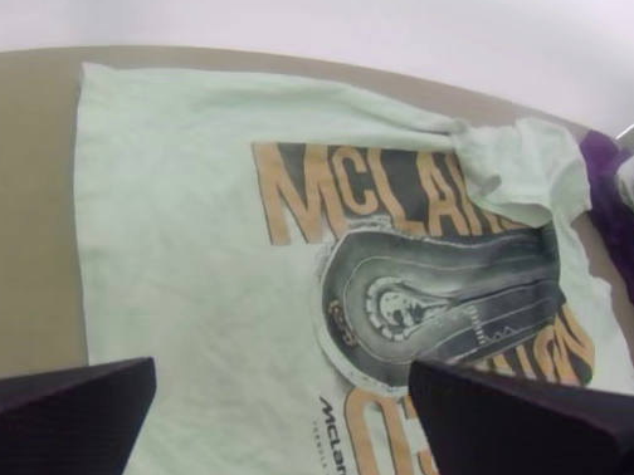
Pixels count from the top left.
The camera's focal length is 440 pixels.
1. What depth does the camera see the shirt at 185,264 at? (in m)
I'd say 0.332 meters.
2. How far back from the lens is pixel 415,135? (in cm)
That's 49.9 centimeters.
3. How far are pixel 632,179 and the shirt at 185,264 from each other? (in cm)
I'd say 62.8 centimeters.
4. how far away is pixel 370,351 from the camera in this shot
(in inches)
It's roughly 14.1 inches from the lens.
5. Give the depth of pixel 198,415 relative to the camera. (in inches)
It's 11.2 inches away.
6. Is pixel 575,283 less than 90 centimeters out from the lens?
Yes
